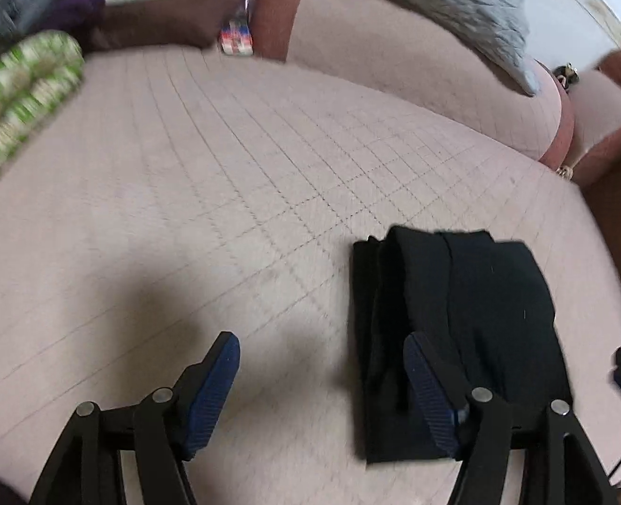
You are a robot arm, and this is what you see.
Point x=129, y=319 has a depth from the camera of 16.6 cm.
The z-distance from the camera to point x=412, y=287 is 16.3 cm.
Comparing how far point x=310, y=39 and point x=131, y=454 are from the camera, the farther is point x=310, y=39.
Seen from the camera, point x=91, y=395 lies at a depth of 12.9 cm.
